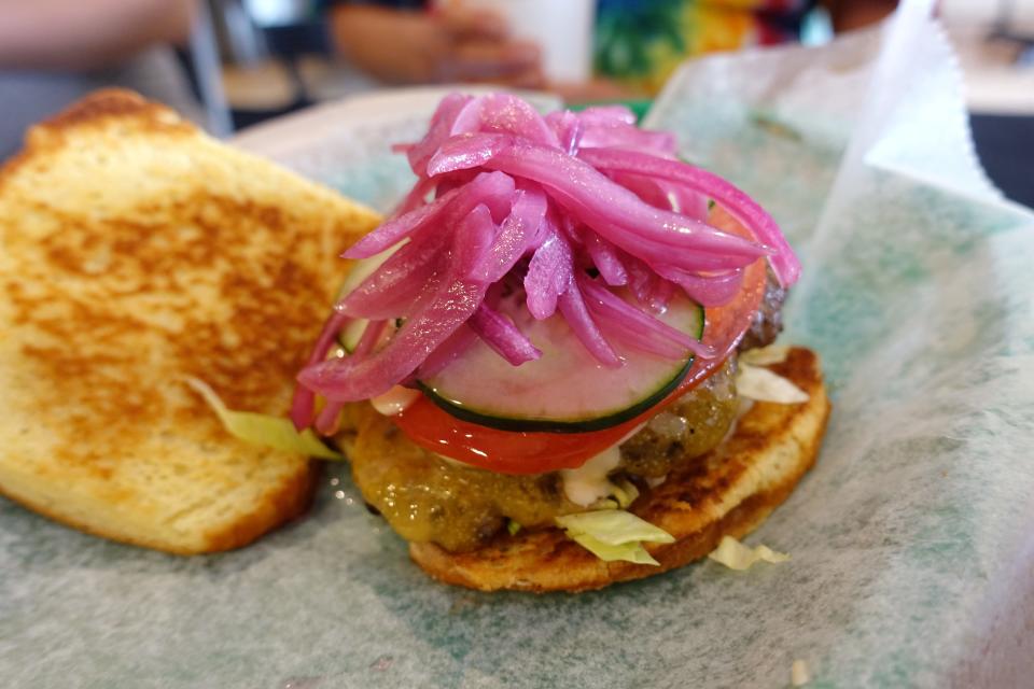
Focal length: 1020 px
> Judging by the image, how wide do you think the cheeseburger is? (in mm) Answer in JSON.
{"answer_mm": 94}
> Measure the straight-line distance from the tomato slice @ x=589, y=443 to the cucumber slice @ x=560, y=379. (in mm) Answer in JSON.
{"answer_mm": 14}
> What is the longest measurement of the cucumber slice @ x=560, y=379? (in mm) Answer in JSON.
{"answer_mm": 48}
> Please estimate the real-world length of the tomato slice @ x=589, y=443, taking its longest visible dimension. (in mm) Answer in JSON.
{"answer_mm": 67}
